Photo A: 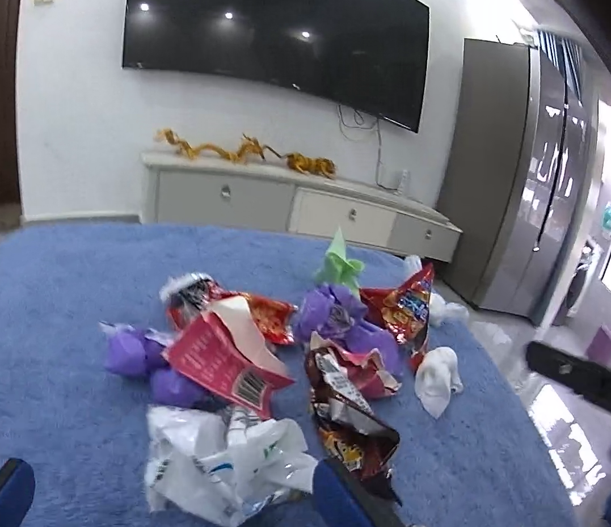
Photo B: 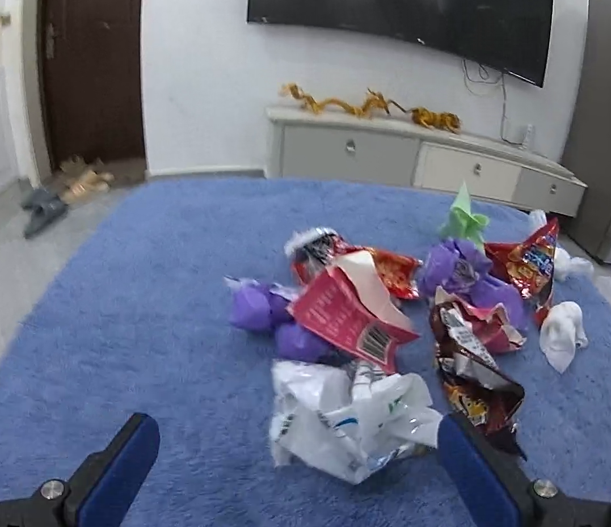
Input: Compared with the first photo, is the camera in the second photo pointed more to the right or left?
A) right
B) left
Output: B
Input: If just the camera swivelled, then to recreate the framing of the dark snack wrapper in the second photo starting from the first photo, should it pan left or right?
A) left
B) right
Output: A
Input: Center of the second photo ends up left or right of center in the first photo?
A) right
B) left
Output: B
